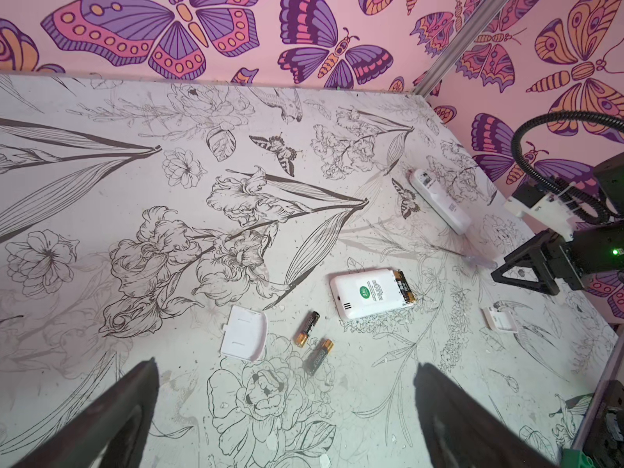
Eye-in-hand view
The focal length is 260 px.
Do you know how far the fingertips are from the white remote control?
a. 15.2 cm
b. 27.8 cm
=> b. 27.8 cm
What left-right shift would put the TCP in line with the white cover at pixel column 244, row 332?
a. 4.1 cm to the left
b. 4.1 cm to the right
=> a. 4.1 cm to the left
If we only count the gripper's forward direction, how far is the white cover from the fingertips?
a. 14.7 cm
b. 67.4 cm
c. 31.5 cm
d. 6.9 cm
=> a. 14.7 cm
